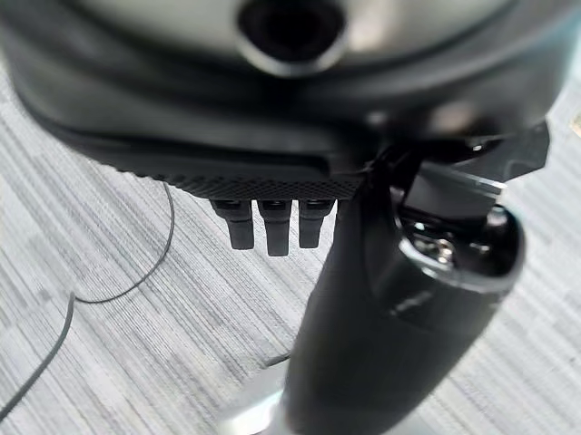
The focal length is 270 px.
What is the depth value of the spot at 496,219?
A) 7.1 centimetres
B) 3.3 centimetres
A
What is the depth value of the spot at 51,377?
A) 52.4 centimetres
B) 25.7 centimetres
A
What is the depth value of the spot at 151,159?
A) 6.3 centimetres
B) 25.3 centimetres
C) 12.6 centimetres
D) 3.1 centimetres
A
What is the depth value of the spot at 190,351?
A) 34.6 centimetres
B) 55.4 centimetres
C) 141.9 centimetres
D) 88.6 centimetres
B
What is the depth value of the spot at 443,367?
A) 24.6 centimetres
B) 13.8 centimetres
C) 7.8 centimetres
C
